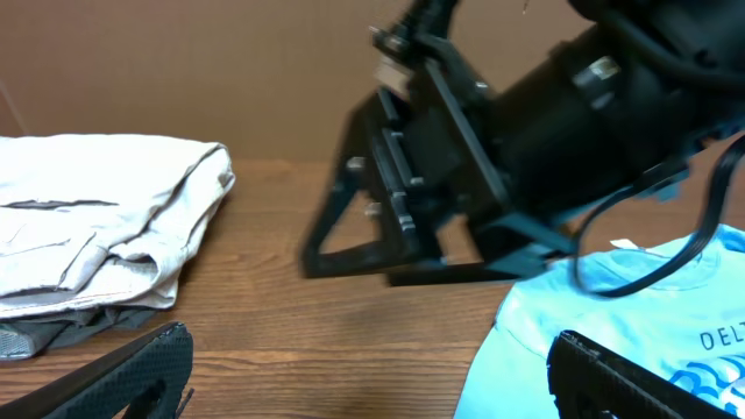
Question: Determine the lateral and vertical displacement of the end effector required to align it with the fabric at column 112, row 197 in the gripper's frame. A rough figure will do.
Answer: left 0.24 meters; down 0.07 meters

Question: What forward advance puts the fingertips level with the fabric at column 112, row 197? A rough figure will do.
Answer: 0.25 meters

